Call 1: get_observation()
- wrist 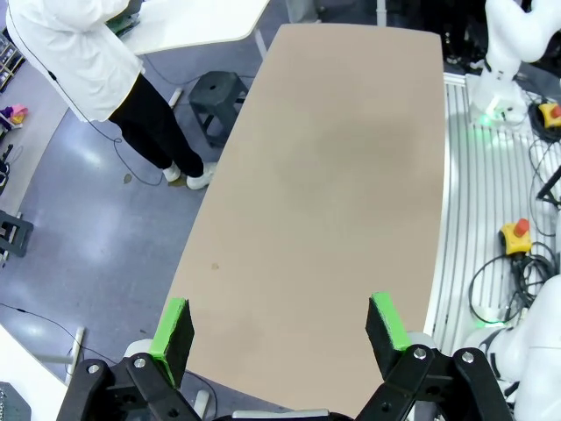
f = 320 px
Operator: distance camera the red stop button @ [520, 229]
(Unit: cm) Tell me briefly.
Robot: Somewhere near 64.6 cm.
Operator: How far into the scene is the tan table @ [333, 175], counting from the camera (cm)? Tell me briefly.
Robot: I'd estimate 77.6 cm.
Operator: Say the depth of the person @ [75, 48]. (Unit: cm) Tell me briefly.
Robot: Estimated at 89.9 cm.
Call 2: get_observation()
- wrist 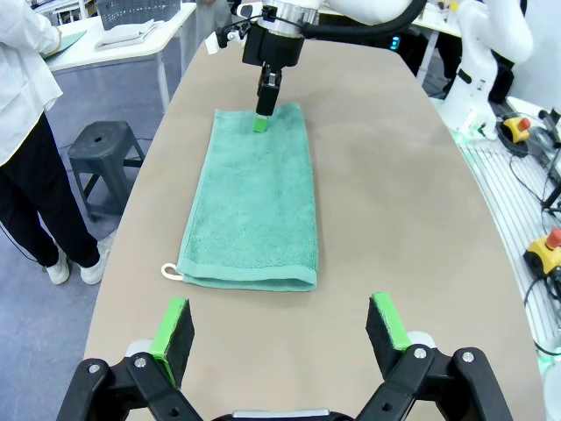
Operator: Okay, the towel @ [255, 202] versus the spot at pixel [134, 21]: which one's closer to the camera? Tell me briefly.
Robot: the towel @ [255, 202]
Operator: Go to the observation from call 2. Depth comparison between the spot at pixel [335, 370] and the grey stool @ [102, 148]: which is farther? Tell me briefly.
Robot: Probably the grey stool @ [102, 148].
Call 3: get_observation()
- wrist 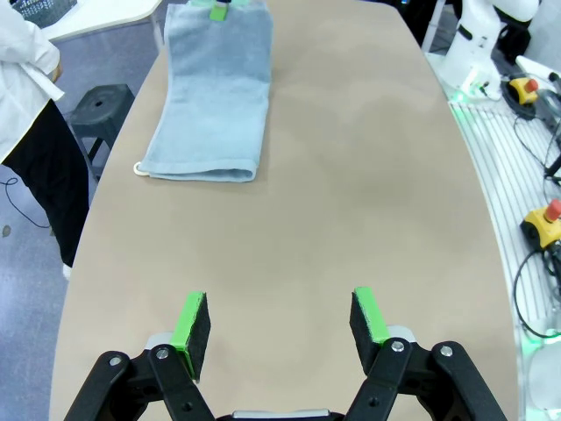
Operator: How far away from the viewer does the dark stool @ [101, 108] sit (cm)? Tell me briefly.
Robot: Roughly 120.3 cm.
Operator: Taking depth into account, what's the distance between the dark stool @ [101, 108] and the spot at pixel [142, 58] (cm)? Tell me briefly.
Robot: I'd say 119.5 cm.
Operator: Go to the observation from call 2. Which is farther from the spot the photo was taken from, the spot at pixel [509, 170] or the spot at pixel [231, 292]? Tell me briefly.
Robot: The more distant is the spot at pixel [509, 170].
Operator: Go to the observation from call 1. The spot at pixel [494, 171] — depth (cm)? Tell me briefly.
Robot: That's 81.1 cm.
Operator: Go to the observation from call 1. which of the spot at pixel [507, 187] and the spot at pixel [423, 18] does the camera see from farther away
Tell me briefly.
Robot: The spot at pixel [423, 18] is the more distant one.
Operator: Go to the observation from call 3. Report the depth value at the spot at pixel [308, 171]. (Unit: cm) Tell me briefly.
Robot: 44.4 cm or so.
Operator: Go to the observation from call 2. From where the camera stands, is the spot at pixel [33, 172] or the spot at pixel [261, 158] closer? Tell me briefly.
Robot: It's the spot at pixel [261, 158].
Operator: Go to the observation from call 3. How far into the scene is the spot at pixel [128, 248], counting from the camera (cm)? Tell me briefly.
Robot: Around 38.2 cm.
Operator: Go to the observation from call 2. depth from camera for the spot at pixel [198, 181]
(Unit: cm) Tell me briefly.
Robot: That's 47.8 cm.
